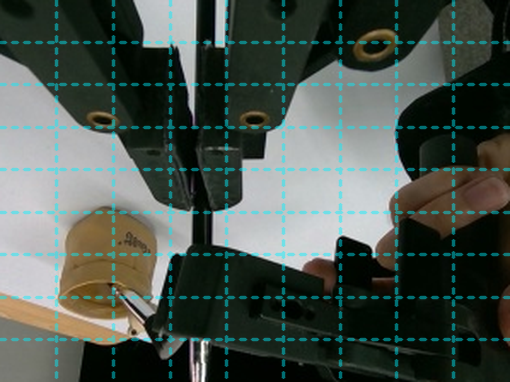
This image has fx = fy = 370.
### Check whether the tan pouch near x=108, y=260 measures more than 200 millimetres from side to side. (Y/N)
N

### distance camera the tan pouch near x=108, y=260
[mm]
308 millimetres

